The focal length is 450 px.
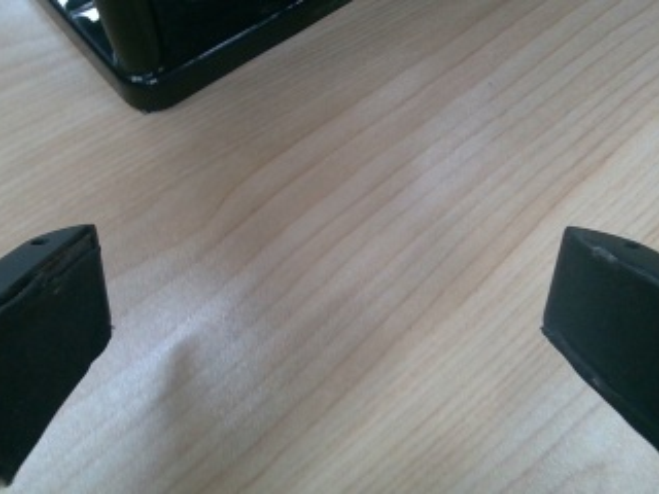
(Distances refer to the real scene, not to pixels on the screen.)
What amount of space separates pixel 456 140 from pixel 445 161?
1.0cm

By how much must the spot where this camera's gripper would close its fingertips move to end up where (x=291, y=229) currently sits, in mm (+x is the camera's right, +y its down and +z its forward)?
(-14, -8, 30)

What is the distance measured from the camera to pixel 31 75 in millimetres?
157

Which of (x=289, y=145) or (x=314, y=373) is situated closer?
(x=314, y=373)

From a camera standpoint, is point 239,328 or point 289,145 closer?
point 239,328

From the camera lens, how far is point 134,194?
0.142 metres

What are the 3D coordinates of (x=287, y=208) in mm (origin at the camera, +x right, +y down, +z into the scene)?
(-14, -12, 145)

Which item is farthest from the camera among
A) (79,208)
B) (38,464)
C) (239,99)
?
(239,99)

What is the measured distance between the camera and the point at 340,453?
117 millimetres

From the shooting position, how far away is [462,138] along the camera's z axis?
0.163 m

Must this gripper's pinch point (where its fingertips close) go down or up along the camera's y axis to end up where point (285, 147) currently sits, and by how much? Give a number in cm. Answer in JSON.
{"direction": "up", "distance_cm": 3.7}

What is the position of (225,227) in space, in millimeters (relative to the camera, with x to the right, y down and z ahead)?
(-33, -6, 140)

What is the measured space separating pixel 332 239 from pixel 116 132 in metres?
0.084

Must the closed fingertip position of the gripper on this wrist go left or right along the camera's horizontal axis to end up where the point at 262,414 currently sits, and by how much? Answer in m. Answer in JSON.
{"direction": "left", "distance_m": 0.020}

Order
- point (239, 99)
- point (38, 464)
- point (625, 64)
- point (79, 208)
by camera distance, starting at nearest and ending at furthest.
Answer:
point (38, 464), point (79, 208), point (239, 99), point (625, 64)

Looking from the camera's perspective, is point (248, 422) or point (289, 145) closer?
point (248, 422)

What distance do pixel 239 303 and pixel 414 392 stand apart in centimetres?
5.5

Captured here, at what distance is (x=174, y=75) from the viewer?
149 millimetres

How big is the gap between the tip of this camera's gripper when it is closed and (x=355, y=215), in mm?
37

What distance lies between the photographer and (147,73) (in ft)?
0.478

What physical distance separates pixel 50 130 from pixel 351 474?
147 mm

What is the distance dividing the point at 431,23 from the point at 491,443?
158 mm

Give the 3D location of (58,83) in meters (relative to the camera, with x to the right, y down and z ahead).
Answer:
(-0.100, -0.060, 0.157)

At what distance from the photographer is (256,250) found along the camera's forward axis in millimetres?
138

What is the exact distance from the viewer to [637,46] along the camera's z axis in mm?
190

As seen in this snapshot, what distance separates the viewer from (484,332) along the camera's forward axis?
134 mm
